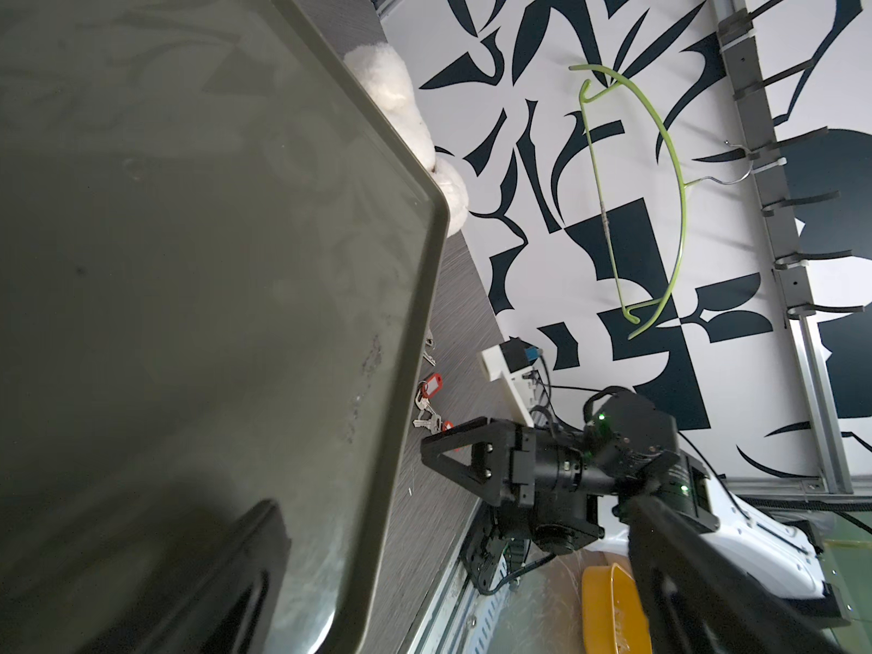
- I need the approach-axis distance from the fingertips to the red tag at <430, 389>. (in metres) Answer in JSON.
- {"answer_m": 0.341}
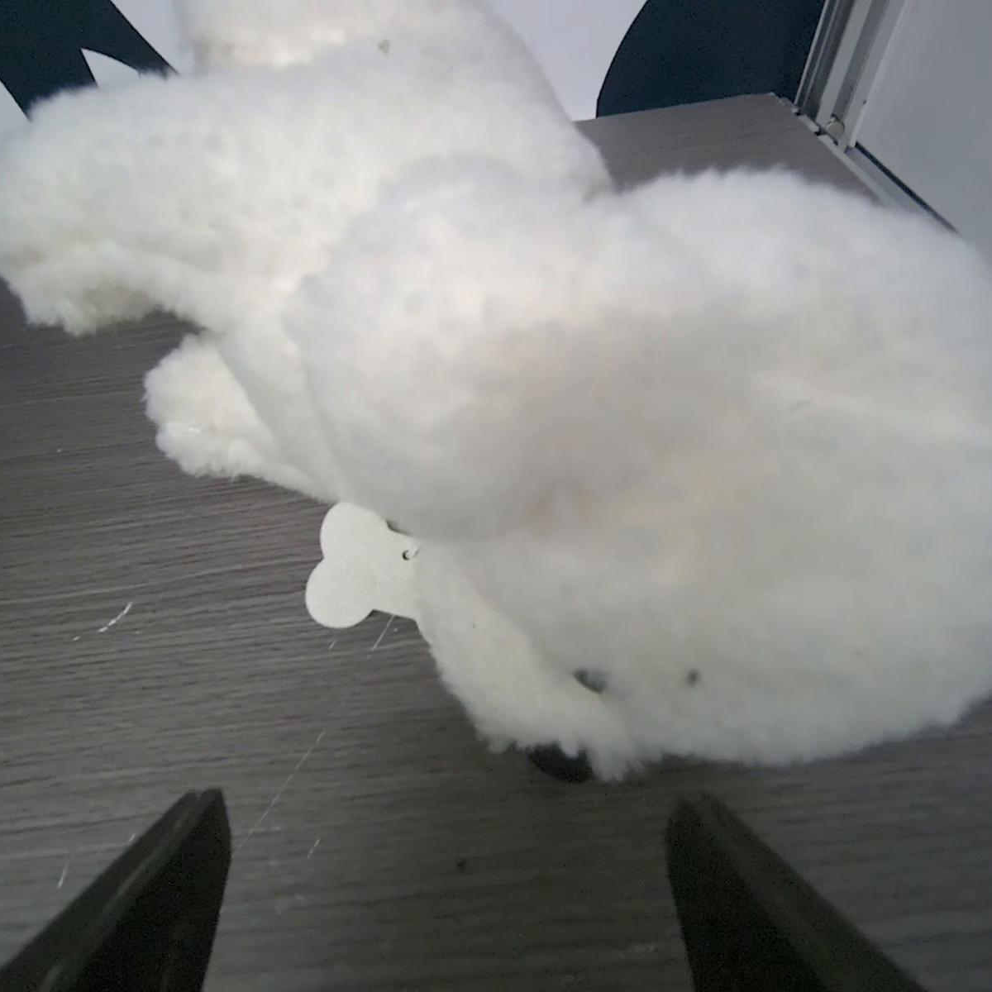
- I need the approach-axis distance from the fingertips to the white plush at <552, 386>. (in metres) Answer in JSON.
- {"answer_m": 0.006}
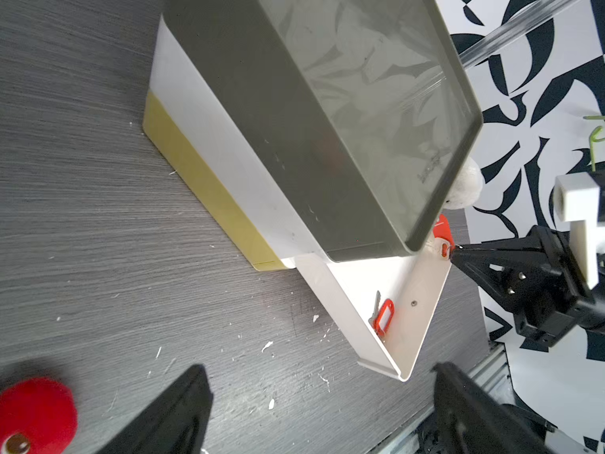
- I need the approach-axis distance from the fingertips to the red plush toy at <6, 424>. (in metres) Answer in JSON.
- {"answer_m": 0.037}
